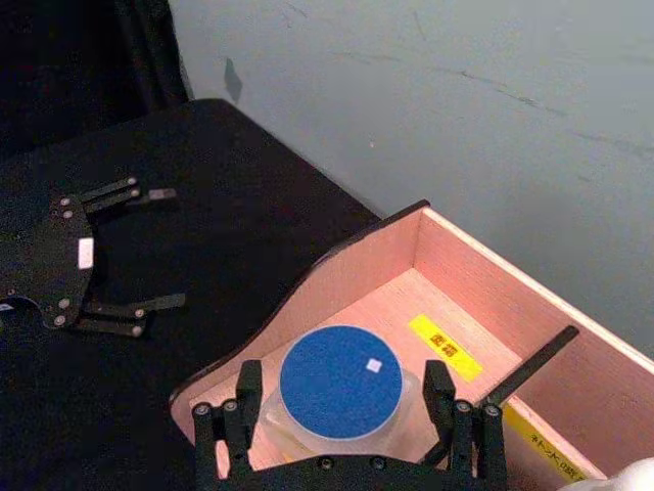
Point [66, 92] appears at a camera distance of 738 mm.
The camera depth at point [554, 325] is 202 mm.
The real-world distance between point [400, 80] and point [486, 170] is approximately 110 mm.
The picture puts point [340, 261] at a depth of 234 mm.
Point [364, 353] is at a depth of 178 mm.
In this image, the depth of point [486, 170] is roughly 317 mm.
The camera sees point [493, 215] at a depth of 333 mm.
